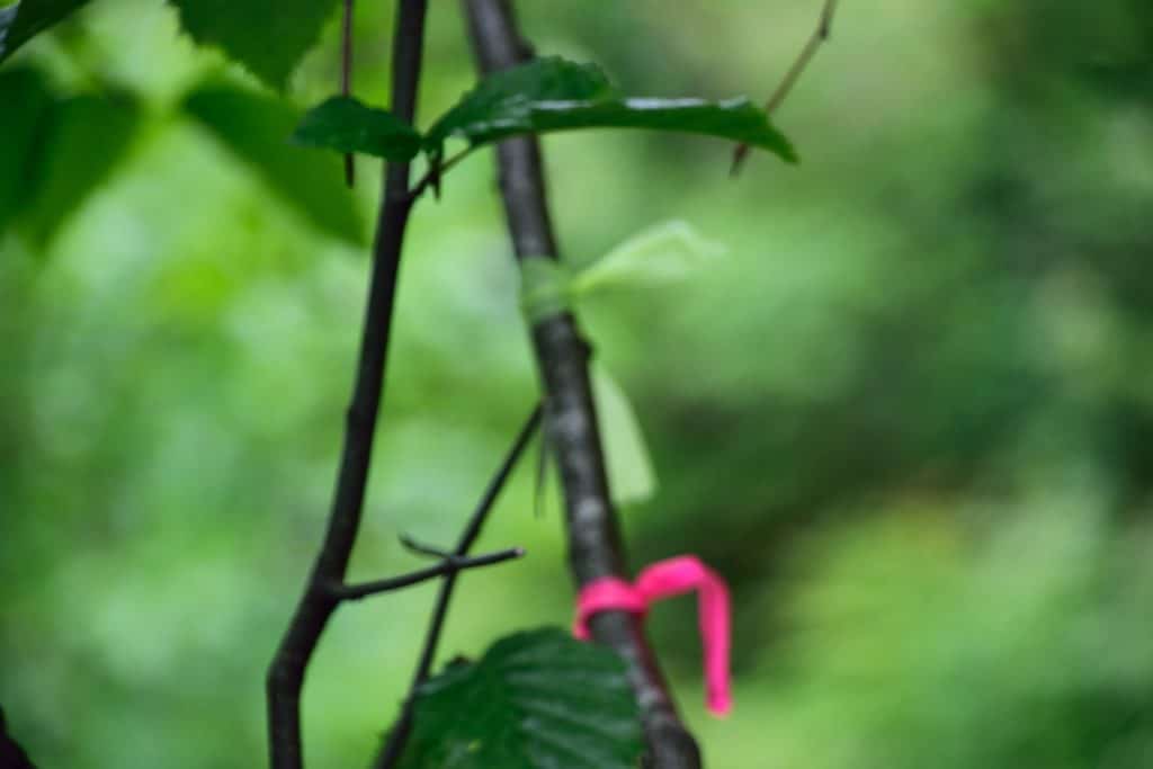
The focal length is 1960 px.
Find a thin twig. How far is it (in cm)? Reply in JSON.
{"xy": [423, 575], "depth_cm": 45.8}
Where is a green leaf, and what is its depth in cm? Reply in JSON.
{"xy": [591, 106], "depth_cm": 44.1}
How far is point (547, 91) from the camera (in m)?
0.45
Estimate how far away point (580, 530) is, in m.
0.62
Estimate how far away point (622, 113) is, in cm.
44.5
